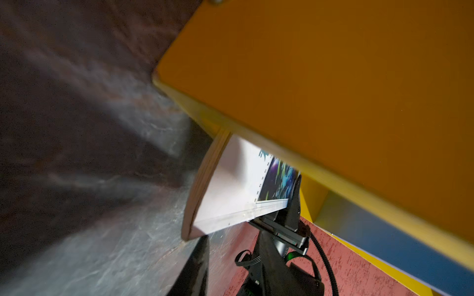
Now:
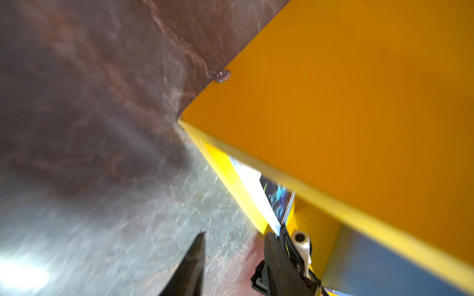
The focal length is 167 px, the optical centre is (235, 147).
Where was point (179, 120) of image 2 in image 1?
[155, 81]
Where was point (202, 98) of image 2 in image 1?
[189, 36]
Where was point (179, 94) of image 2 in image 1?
[147, 29]
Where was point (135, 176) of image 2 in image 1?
[102, 176]
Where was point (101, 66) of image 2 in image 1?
out of view
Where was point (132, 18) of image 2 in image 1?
out of view
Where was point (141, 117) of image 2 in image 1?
[80, 82]
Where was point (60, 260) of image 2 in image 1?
out of view
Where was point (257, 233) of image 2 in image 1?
hidden
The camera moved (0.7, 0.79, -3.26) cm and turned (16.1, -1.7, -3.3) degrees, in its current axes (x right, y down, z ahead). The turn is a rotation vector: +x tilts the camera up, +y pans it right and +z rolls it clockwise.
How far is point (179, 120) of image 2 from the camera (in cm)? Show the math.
Same point in image 1: (155, 81)
Lens distortion: small
With the camera's turn undone = (155, 81) rotated by (-16.1, 1.7, 3.3) degrees = (169, 128)
Shift in x = 169 − 179 = -10 px
Pixels from centre = 169 − 235 = -66 px
Depth = (focal length × move right − pixels from centre × move ahead) / shift = (167 × 0.7 − (-66) × (-3.26)) / (-10) = (116.9 − 215.16) / (-10) = -98.26 / (-10) = 9.8 cm
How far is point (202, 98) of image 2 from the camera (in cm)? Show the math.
Same point in image 1: (189, 36)
Lens distortion: small, but non-square pixels can throw off triangulation
Depth ≈ 9.5 cm
